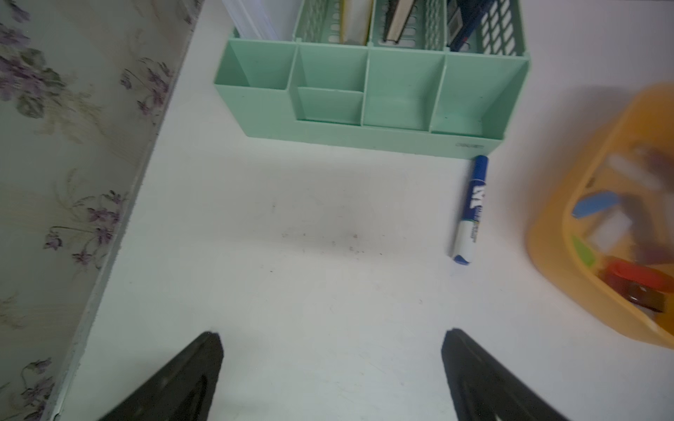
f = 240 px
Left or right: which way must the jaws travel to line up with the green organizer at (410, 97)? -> Right
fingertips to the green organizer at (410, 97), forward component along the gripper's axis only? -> 26.3 cm
